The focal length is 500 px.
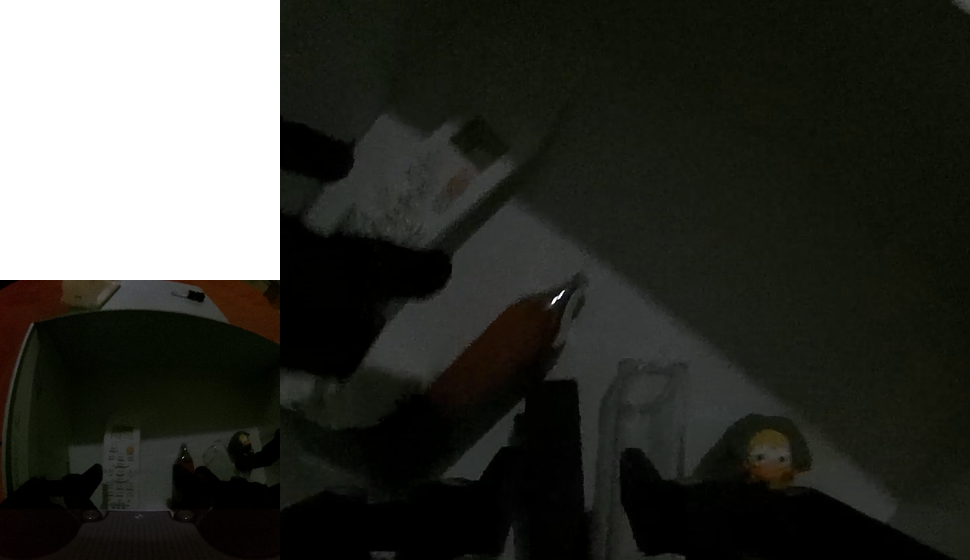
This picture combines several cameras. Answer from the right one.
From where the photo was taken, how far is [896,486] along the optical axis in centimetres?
21.8

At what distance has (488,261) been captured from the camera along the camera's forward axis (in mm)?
256

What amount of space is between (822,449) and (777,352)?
5.5 centimetres

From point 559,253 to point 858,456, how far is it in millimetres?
186

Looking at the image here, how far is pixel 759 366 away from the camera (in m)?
0.236

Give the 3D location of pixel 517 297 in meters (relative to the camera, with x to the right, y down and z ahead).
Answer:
(-0.054, 0.008, 0.252)

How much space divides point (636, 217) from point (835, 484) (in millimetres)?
168

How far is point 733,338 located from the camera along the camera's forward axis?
0.784 ft

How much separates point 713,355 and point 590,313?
0.211 ft

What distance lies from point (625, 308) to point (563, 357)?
3.9 centimetres

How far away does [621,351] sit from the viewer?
24.3 centimetres

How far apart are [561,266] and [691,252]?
6.7cm

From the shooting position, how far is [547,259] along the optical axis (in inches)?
10.07

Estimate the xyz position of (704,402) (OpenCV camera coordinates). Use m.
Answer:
(0.039, 0.058, 0.236)

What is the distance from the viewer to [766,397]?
9.21 inches

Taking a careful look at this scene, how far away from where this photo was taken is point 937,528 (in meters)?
0.207

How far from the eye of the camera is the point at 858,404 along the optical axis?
0.731 feet

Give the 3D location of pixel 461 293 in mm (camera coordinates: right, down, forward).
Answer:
(-86, 6, 253)
